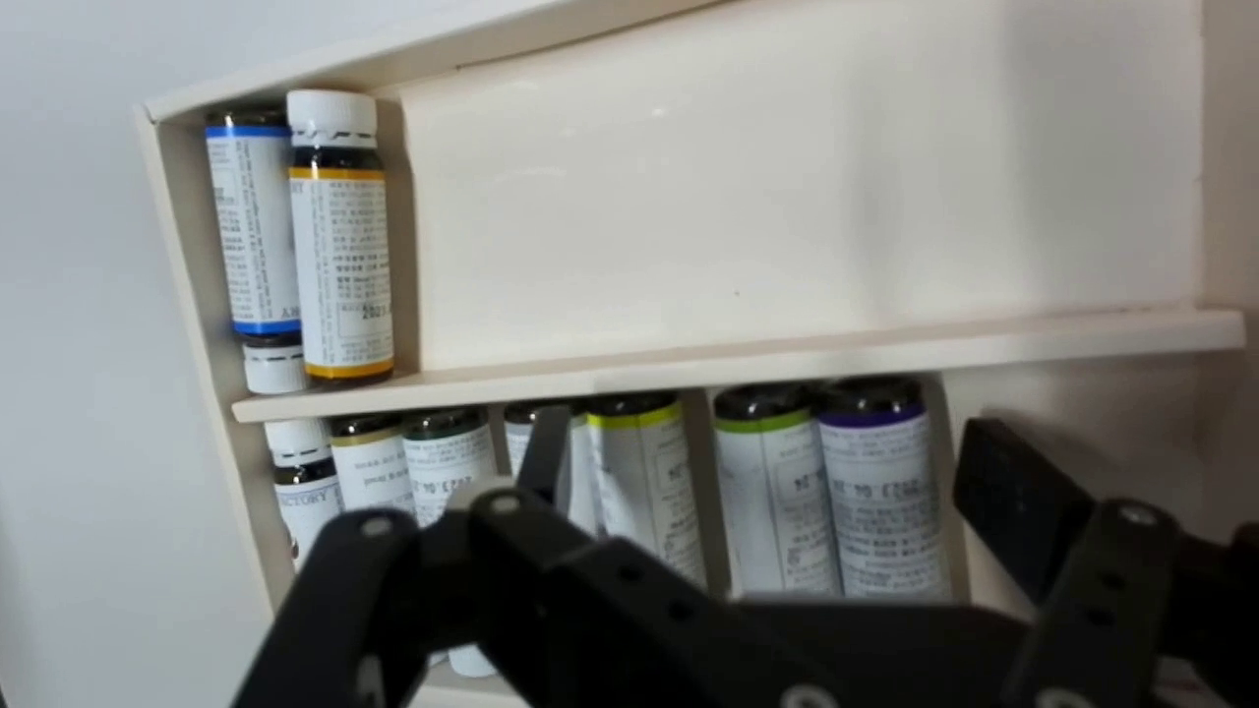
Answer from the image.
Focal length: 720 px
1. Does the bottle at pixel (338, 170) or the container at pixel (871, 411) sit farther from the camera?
bottle
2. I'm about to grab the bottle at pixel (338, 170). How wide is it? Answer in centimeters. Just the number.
2.4
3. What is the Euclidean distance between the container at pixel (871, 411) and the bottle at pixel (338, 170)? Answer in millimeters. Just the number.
152
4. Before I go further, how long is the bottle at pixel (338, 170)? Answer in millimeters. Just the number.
81
